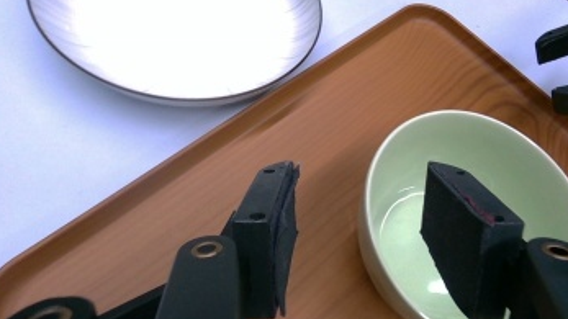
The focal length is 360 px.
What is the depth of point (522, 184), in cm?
20.6
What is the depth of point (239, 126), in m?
0.226
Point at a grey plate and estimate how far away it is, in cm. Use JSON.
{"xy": [189, 40], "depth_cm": 25.0}
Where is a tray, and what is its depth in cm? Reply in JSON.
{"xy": [418, 67], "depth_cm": 29.3}
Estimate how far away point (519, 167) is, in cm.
20.3
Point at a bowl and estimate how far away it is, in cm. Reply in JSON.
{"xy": [459, 138], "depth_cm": 20.5}
